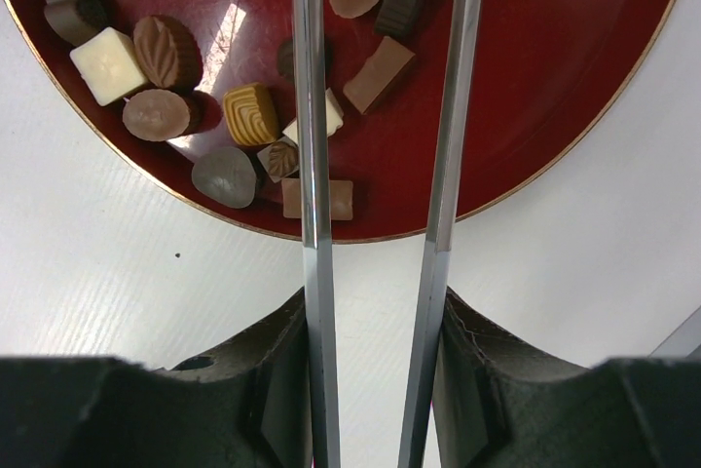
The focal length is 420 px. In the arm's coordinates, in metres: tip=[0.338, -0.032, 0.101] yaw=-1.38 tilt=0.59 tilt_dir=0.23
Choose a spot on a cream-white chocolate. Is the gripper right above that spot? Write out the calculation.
Cream-white chocolate: pixel (104, 60)
Spot straight below the gripper: (379, 229)
Error right in the picture ≈ -0.132 m
Error up in the picture ≈ 0.081 m
Picture right, in the arm's axes = (cos(yaw), sin(yaw)) = (cos(-1.38), sin(-1.38)) = (0.190, -0.982)
Picture up, in the arm's axes = (-sin(yaw), cos(yaw)) = (0.982, 0.190)
Move = error right × picture right + error up × picture up = -0.132 × (0.190, -0.982) + 0.081 × (0.982, 0.190) = (0.054, 0.145) m
Goal = tip + move = (0.338, -0.032) + (0.054, 0.145) = (0.392, 0.113) m
Length of the move = √(0.054² + 0.145²) = 0.155 m
Lined up (within 0.02 m)? 0.155 ≥ 0.02, so no
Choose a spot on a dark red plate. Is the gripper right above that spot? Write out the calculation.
Dark red plate: pixel (563, 48)
Spot straight below the gripper: (379, 229)
Error right in the picture ≈ 0.088 m
Error up in the picture ≈ 0.087 m
Picture right, in the arm's axes = (cos(yaw), sin(yaw)) = (cos(-1.38), sin(-1.38)) = (0.190, -0.982)
Picture up, in the arm's axes = (-sin(yaw), cos(yaw)) = (0.982, 0.190)
Move = error right × picture right + error up × picture up = 0.088 × (0.190, -0.982) + 0.087 × (0.982, 0.190) = (0.102, -0.070) m
Goal = tip + move = (0.338, -0.032) + (0.102, -0.070) = (0.440, -0.102) m
Length of the move = √(0.102² + (-0.070)²) = 0.124 m
Lined up (within 0.02 m)? 0.124 ≥ 0.02, so no
